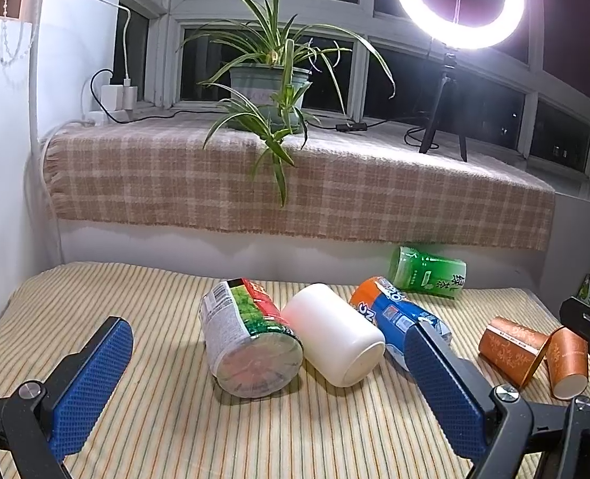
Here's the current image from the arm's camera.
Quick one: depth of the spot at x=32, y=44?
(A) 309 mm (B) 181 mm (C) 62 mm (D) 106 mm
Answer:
A
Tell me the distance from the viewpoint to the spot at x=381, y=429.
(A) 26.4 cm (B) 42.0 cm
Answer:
A
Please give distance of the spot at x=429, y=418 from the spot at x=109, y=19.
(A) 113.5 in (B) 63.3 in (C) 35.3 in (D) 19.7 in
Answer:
C
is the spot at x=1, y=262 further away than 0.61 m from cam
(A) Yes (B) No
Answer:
B
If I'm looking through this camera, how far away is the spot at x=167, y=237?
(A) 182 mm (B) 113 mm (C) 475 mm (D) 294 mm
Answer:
C
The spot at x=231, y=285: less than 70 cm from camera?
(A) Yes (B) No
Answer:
A
